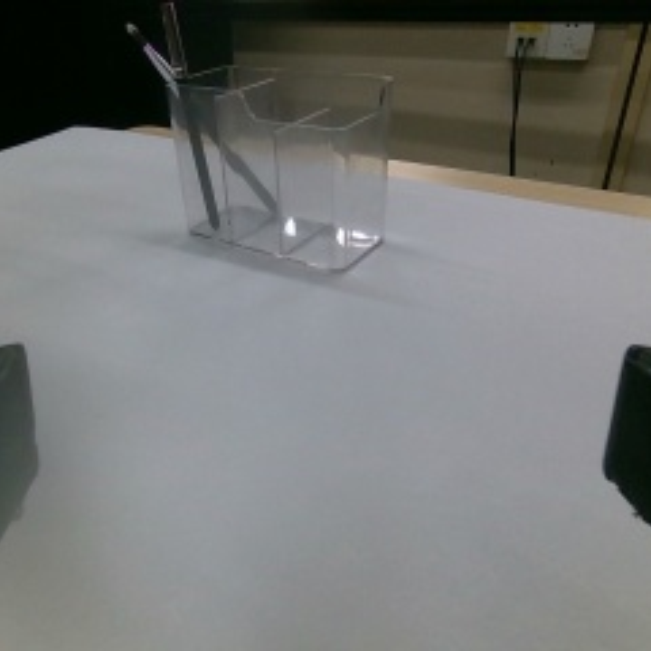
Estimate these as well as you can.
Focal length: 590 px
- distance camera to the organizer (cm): 33.1
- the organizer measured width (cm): 13.4
